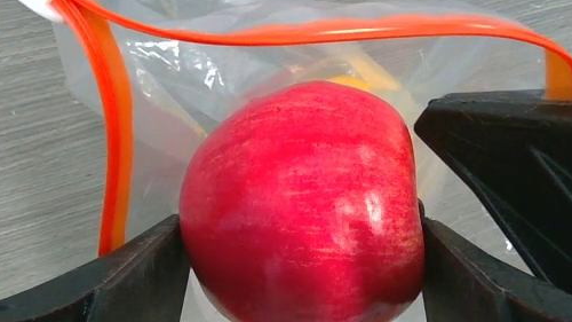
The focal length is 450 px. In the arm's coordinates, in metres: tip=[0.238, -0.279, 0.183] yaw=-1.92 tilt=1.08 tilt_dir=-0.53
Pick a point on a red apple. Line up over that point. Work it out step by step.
Red apple: pixel (301, 227)
Going straight down, the gripper lands at: (301, 228)
Offset right in the image ≈ -0.014 m
Offset up in the image ≈ -0.002 m
Image right, in the arm's axes = (cos(yaw), sin(yaw)) = (cos(-1.92), sin(-1.92)) = (-0.342, -0.940)
Image up, in the arm's axes = (-sin(yaw), cos(yaw)) = (0.940, -0.342)
Move = offset right · image right + offset up · image up = -0.014 · (-0.342, -0.940) + (-0.002) · (0.940, -0.342) = (0.003, 0.014) m
Goal = tip + move = (0.238, -0.279) + (0.003, 0.014) = (0.241, -0.265) m
Distance to move = √(0.003² + 0.014²) = 0.014 m
Lined up to begin with (within 0.02 m)? 0.014 < 0.02, so yes
